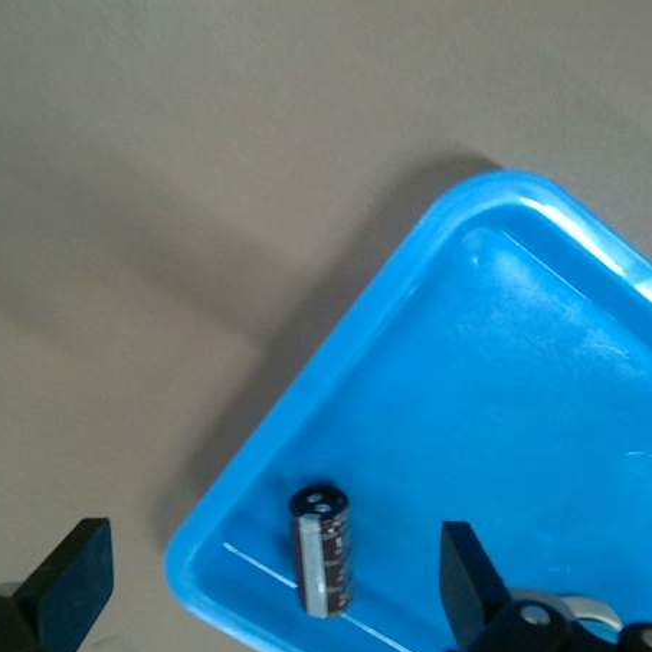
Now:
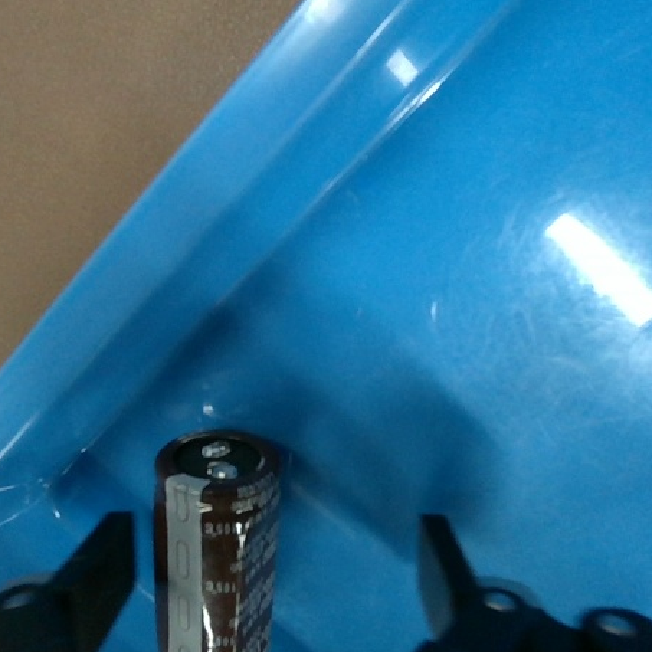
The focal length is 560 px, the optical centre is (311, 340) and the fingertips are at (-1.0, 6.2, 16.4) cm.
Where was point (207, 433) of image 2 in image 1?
[307, 489]
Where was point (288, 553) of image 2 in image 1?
[355, 541]
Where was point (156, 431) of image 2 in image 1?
[278, 492]
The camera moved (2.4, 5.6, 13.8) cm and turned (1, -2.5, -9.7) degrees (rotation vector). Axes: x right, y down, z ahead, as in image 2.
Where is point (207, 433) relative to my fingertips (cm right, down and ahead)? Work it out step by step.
In image 1: (307, 489)
Lens distortion: small
Corrected for the turn = (307, 489) rotated by (-1, 2.5, 9.7) degrees = (305, 499)
Shift in x = 305 − 207 = 98 px
Pixels from centre = 305 − 311 = -6 px
Depth = (focal length × move right − pixels from centre × move ahead) / shift = (560 × 2.4 − (-6) × 13.8) / 98 = (1344 − (-82.8)) / 98 = 1426.8 / 98 = 14.6 cm
Right of the camera = (x − centre x) × depth / focal length = (207 − 311) × 14.6 / 560 = -2.7 cm
Down from the camera = (y − centre y) × depth / focal length = (433 − 340) × 14.6 / 560 = 2.4 cm
From the fingertips = (right, down, depth) − fingertips = (-2.7, 2.4, 14.6) − (-1.0, 6.2, 16.4) = (-1.7, -3.8, -1.8) cm
Would closing now pinch that exact spot? no
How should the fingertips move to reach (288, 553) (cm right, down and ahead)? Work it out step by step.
In image 1: (355, 541)
Lens distortion: small
Corrected for the turn = (355, 541) rotated by (-1, 2.5, 9.7) degrees = (344, 559)
Shift in x = 344 − 288 = 56 px
Pixels from centre = 344 − 311 = 33 px
Depth = (focal length × move right − pixels from centre × move ahead) / shift = (560 × 2.4 − 33 × 13.8) / 56 = (1344 − 455.4) / 56 = 888.6 / 56 = 15.9 cm
Right of the camera = (x − centre x) × depth / focal length = (288 − 311) × 15.9 / 560 = -0.7 cm
Down from the camera = (y − centre y) × depth / focal length = (553 − 340) × 15.9 / 560 = 6.0 cm
From the fingertips = (right, down, depth) − fingertips = (-0.7, 6.0, 15.9) − (-1.0, 6.2, 16.4) = (0.3, -0.2, -0.5) cm
Would closing now pinch that exact spot? yes
